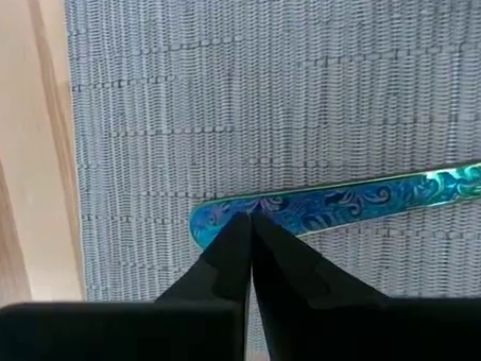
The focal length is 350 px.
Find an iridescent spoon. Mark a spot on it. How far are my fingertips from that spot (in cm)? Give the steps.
Where the fingertips would meet: pixel (254, 230), depth ≈ 10.9 cm
Iridescent spoon: pixel (310, 210), depth ≈ 11.5 cm
Forward = object depth - fingertip depth = 11.5 - 10.9 = 0.6 cm
Right of the fingertips ≈ 1.9 cm
Down from the fingertips ≈ -0.5 cm
Distance = sqrt(forward^2 + right^2 + down^2) = sqrt(0.6^2 + 1.9^2 + (-0.5)^2) = 2.1 cm
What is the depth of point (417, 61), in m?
0.101
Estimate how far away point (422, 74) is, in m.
0.101
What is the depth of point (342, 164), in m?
0.113
